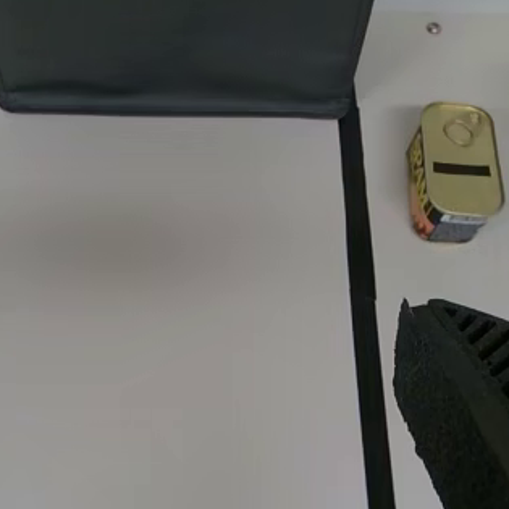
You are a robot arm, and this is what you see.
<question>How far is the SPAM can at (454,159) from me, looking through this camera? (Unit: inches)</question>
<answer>18.5 in</answer>
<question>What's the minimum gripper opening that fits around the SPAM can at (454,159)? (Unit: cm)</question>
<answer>6.3 cm</answer>
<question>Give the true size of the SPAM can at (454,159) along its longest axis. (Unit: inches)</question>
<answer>4.3 in</answer>
